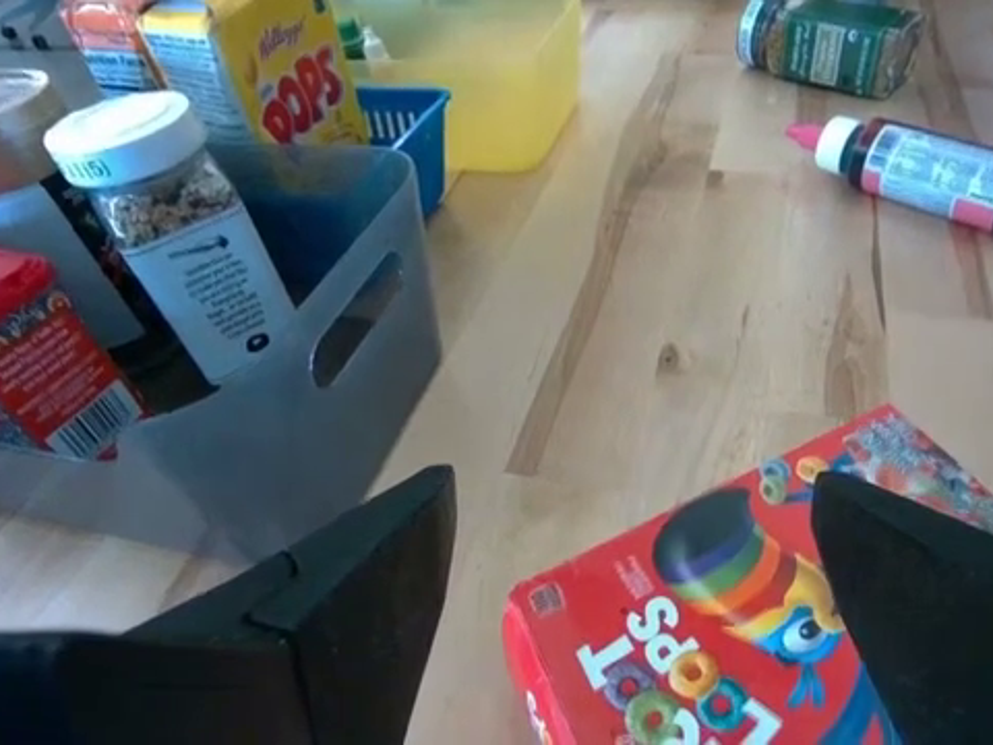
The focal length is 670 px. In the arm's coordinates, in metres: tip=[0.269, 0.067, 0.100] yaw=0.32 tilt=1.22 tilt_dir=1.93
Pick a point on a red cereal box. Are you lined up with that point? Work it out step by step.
Red cereal box: pixel (735, 619)
Spot straight below the gripper: (646, 670)
Error right in the picture ≈ 0.021 m
Error up in the picture ≈ 0.010 m
Picture right, in the arm's axes = (cos(yaw), sin(yaw)) = (cos(0.32), sin(0.32)) = (0.949, 0.315)
Picture up, in the arm's axes = (-sin(yaw), cos(yaw)) = (-0.315, 0.949)
Move = error right × picture right + error up × picture up = 0.021 × (0.949, 0.315) + 0.010 × (-0.315, 0.949) = (0.017, 0.016) m
Target = tip + move = (0.269, 0.067) + (0.017, 0.016) = (0.286, 0.083) m
Length of the move = √(0.017² + 0.016²) = 0.023 m
Lined up (within 0.02 m)? 0.023 ≥ 0.02, so no
